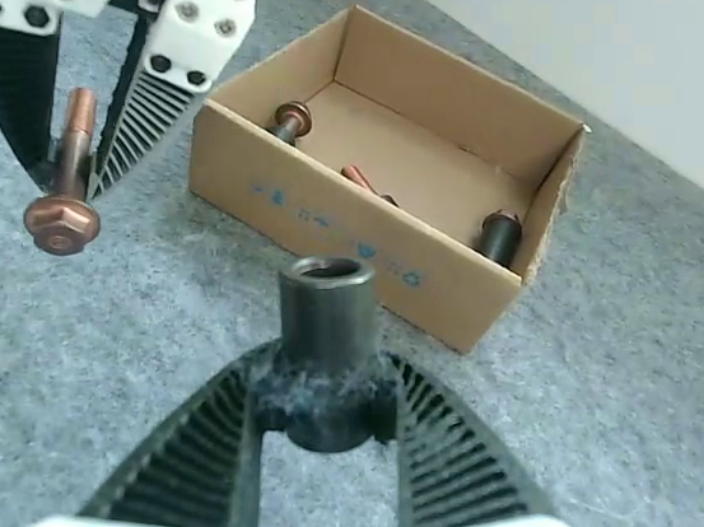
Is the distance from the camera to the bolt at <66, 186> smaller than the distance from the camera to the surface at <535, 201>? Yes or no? yes
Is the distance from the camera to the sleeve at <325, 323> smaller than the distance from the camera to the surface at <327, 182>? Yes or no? yes
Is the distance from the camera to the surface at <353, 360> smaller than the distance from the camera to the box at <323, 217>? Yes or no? yes
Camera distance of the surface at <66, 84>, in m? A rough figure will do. The surface at <66, 84> sits about 0.30 m away.
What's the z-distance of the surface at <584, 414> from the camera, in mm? Roughly 253 mm.
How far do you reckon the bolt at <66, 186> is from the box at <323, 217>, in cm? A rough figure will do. That's roughly 10 cm.
